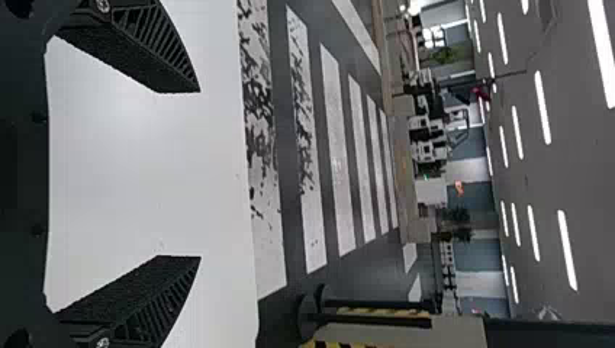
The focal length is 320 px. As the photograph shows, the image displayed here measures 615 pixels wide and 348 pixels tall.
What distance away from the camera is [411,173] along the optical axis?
7.619m

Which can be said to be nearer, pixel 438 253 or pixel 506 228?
pixel 506 228

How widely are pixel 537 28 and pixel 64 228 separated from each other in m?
6.719

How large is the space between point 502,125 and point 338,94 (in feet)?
25.341

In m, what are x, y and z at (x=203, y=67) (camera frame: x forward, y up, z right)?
(0.558, 0.187, -0.193)

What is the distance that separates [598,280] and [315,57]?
463.9 centimetres

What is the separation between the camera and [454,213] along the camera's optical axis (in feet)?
45.654

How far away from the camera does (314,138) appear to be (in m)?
2.903

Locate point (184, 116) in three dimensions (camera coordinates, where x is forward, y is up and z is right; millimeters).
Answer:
(504, 90, -204)

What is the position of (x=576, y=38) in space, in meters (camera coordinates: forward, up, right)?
(3.836, 1.649, 3.238)

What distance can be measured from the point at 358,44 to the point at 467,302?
501.99 inches

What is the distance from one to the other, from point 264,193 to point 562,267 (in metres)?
6.052

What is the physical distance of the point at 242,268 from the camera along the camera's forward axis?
23.10 inches

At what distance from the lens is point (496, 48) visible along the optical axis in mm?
8566

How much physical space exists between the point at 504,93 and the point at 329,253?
798.6 cm

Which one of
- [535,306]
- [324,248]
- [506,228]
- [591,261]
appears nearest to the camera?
[324,248]

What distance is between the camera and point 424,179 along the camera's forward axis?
8498 millimetres

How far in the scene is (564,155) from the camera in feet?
15.379

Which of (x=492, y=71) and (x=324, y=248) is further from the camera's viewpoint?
(x=492, y=71)

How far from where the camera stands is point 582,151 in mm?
4053

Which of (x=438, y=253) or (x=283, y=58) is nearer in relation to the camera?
(x=283, y=58)

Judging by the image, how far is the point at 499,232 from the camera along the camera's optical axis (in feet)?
42.053

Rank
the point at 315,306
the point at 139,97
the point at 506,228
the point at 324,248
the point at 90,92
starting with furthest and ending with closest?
the point at 506,228 > the point at 324,248 > the point at 315,306 > the point at 139,97 > the point at 90,92
